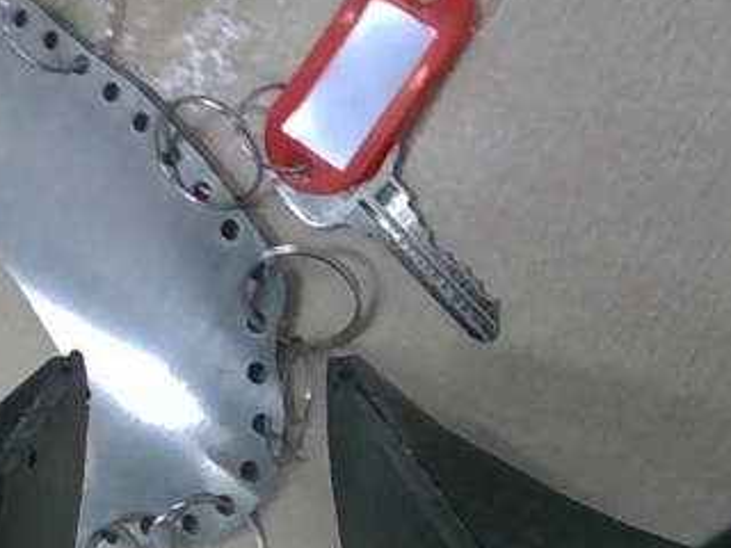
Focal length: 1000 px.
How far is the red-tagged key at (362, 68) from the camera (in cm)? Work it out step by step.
Physical size ≈ 2.2 cm
Edges: (320, 39), (418, 106)
Size in the image = √((418 - 320)² + (106 - 39)²) = 119 px
Distance = focal length × physical size / size in the image = 1000 × 2.2 / 119 = 18.5 cm
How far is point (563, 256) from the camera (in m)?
0.169
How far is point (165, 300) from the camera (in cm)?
20.2
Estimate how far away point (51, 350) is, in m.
0.215
